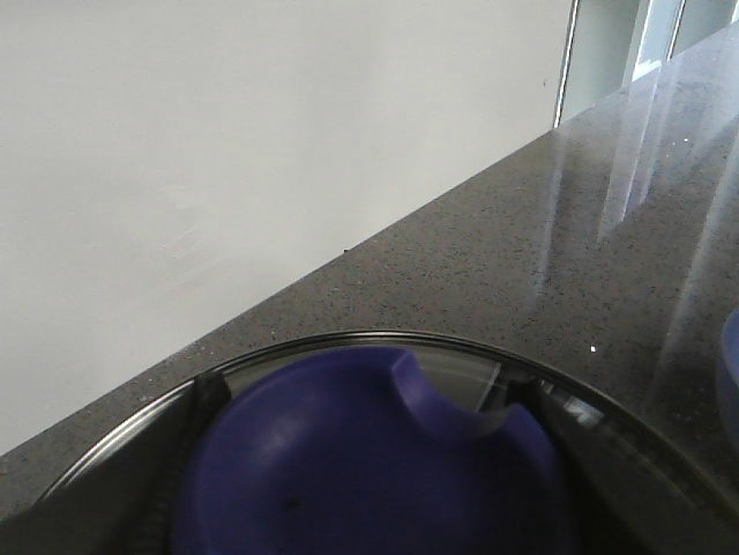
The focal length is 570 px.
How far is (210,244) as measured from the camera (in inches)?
14.57

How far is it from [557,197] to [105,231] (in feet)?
1.36

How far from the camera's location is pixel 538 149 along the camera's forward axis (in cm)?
65.3

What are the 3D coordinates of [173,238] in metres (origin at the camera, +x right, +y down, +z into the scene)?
(-0.119, -0.010, 0.346)

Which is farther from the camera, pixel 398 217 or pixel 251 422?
pixel 398 217

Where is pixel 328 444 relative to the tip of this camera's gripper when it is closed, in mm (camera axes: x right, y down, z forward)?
(-7, 0, -17)

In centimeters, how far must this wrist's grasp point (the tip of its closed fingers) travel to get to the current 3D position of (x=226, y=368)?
7.0

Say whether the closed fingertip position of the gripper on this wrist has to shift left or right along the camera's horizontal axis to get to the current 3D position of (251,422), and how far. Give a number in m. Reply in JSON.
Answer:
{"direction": "left", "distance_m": 0.020}

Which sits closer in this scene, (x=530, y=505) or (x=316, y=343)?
(x=530, y=505)

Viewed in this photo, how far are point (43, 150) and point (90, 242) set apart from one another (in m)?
0.06

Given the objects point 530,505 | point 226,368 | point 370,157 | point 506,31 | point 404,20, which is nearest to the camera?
point 530,505

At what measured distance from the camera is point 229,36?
315 mm

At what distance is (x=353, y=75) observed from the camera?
399mm

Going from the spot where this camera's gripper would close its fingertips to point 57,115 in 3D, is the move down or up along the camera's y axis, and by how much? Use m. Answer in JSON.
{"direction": "up", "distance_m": 0.098}

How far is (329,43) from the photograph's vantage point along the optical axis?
0.37 meters

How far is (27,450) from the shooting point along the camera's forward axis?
0.32m

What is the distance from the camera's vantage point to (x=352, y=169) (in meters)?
0.44

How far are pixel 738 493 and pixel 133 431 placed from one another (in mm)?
306

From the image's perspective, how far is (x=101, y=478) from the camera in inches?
2.92

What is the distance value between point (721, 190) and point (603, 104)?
0.794 feet

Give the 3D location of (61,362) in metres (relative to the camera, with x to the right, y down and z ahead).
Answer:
(-0.176, 0.061, 0.328)

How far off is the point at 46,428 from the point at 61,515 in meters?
0.32

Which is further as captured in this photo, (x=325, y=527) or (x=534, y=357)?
(x=534, y=357)

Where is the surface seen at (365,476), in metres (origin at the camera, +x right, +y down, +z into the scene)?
(-0.001, 0.038, 0.097)

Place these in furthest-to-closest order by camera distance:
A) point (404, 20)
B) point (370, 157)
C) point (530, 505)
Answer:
point (370, 157) > point (404, 20) > point (530, 505)

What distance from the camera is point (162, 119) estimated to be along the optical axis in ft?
1.01

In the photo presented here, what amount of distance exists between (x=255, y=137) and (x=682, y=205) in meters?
0.42
